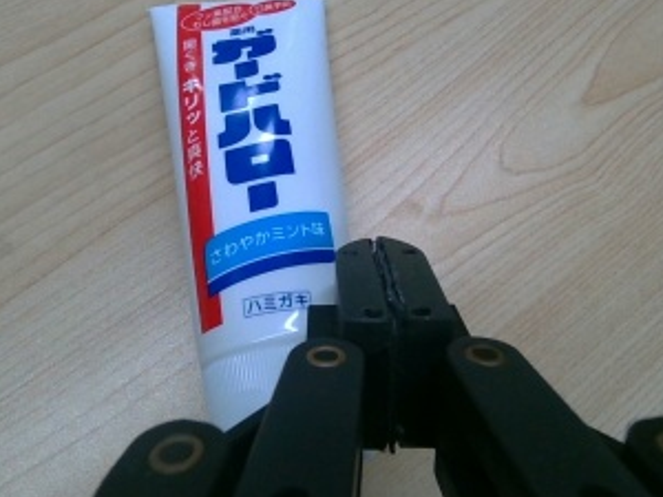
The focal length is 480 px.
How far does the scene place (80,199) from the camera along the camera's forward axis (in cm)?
14.8

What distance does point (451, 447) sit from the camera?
0.239ft

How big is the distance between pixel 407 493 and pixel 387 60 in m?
0.14

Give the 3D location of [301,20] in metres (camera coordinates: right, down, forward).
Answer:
(-0.010, -0.075, 0.157)

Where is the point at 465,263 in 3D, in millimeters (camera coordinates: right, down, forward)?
(41, 5, 150)

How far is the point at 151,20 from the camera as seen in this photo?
6.75 inches

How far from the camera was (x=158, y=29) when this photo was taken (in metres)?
0.15

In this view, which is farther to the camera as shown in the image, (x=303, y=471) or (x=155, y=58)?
(x=155, y=58)

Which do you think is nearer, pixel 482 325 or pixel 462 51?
pixel 482 325

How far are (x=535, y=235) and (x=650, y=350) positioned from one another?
48 millimetres

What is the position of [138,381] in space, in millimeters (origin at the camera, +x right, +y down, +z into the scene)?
(-54, 37, 132)

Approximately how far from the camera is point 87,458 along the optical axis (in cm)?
12.5

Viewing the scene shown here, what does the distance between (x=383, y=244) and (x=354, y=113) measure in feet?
0.25

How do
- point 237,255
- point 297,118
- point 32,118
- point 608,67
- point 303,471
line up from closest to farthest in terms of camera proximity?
point 303,471 → point 237,255 → point 297,118 → point 32,118 → point 608,67

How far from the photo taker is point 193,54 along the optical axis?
0.475 feet

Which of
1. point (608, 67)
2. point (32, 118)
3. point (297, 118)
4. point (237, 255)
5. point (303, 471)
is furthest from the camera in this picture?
point (608, 67)

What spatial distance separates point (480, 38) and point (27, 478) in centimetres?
20.0

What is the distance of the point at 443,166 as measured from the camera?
0.524 feet

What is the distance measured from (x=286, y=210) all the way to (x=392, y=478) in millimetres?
78

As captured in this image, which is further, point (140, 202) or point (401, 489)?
point (140, 202)

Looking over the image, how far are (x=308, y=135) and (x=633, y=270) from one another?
111mm

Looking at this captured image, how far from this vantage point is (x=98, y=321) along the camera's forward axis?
0.449 feet

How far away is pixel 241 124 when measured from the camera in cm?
12.9
